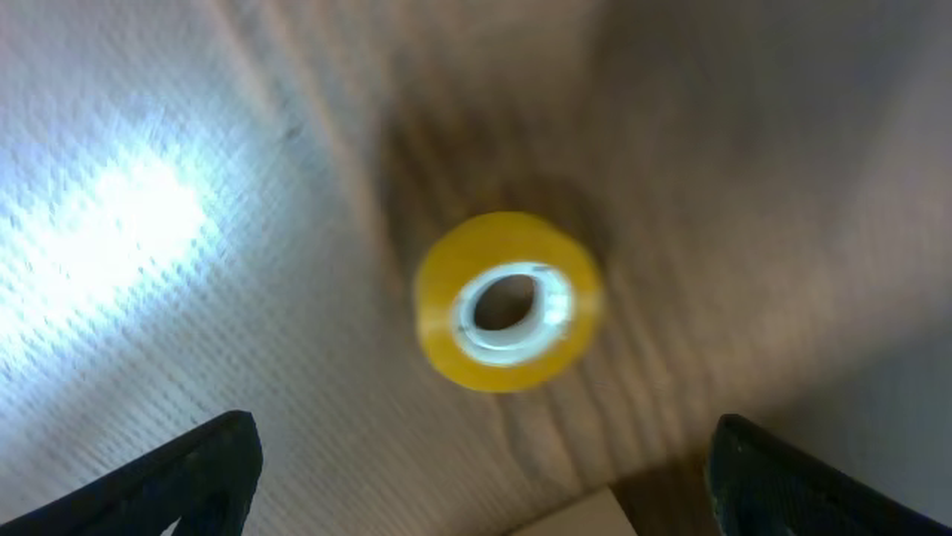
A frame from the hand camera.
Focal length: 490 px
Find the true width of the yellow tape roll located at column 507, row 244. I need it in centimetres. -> Approximately 5.7 centimetres.
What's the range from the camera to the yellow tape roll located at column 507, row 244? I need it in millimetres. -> Approximately 137 millimetres.
